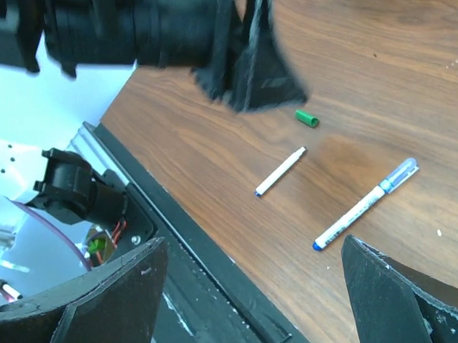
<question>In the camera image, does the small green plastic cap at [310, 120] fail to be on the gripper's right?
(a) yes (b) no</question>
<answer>(b)</answer>
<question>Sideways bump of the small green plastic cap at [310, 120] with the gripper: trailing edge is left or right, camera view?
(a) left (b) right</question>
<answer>(a)</answer>
